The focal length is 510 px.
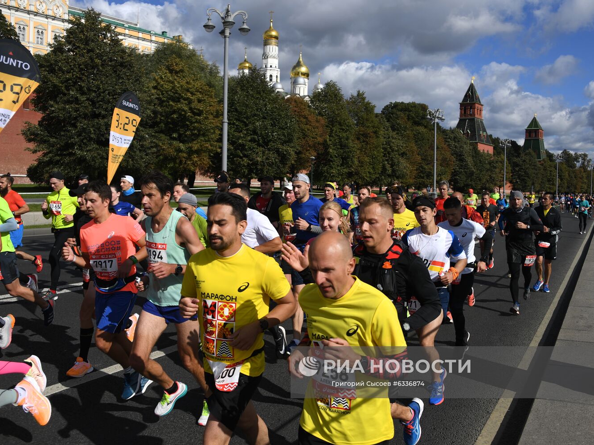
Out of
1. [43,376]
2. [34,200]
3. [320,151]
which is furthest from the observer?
[320,151]

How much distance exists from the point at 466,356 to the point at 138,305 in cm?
516

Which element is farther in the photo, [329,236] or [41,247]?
[41,247]

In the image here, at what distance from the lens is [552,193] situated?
38.3ft

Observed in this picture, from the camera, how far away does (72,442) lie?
12.4 ft

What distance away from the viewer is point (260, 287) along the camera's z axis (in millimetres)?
3127

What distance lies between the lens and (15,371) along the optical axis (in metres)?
3.80

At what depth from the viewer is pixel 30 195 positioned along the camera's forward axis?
95.5 feet

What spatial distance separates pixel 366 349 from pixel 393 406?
0.97 meters

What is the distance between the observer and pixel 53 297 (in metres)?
8.27

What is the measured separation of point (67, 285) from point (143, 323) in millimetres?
6299

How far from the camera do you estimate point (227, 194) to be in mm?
3243

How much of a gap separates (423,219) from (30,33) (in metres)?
86.8

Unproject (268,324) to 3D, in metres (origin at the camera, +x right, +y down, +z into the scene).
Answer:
(-0.16, 0.60, 3.01)

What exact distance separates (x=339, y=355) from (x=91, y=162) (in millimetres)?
32330

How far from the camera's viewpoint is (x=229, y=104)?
44676 millimetres

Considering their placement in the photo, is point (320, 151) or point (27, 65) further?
point (320, 151)

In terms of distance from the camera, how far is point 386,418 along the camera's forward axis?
2.57m

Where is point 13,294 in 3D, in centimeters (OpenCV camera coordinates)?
(-342, 87, 620)

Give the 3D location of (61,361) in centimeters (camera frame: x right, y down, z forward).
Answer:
(-252, 149, 550)

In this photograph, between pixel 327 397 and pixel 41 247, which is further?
pixel 41 247

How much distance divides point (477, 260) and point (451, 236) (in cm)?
1030

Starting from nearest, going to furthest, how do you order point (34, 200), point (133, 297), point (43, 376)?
point (43, 376) < point (133, 297) < point (34, 200)
